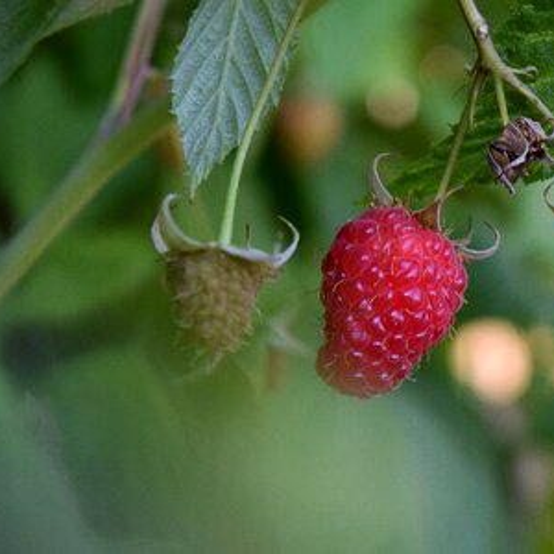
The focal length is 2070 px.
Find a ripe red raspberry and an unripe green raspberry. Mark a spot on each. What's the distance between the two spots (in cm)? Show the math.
Ripe red raspberry: at (386, 300), depth ≈ 26.5 cm
Unripe green raspberry: at (215, 281), depth ≈ 25.9 cm
Gap in the image plane ≈ 2.2 cm
Depth gap = 26.5 - 25.9 = 0.6 cm
Distance = √(gap in the image plane² + depth gap²) = √(2.2² + 0.6²) = 2.3 cm
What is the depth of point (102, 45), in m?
0.375
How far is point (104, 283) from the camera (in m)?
0.382
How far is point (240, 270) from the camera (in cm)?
26.2
